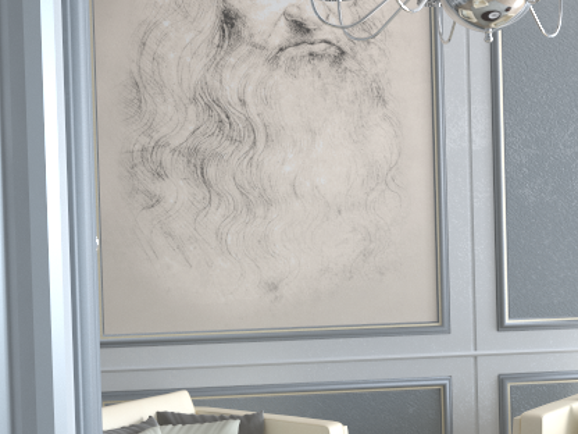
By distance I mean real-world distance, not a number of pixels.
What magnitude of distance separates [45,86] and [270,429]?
3.26 metres

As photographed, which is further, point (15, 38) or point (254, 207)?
point (254, 207)

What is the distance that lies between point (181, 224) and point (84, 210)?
356cm

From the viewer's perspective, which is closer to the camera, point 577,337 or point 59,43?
point 59,43

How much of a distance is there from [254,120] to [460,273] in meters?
0.93

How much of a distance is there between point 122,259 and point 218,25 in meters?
0.89

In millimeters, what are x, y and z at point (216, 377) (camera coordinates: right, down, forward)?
(-261, 572, 4377)

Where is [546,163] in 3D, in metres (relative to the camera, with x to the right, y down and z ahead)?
(0.94, -0.19, 4.54)

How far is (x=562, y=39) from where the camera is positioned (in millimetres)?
4540

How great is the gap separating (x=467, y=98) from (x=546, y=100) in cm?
29

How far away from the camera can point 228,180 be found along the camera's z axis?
4372 millimetres

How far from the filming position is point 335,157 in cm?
443

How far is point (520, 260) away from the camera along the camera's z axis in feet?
14.9

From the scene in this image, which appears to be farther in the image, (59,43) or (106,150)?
(106,150)

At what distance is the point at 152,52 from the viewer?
14.2 feet

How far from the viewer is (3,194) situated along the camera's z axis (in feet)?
2.35

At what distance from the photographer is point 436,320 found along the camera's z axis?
449 centimetres

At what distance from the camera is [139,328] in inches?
171

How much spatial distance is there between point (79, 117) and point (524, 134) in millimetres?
3863

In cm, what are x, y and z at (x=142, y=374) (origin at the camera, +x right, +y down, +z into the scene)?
(-52, 56, 434)

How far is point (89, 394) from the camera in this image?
80 centimetres
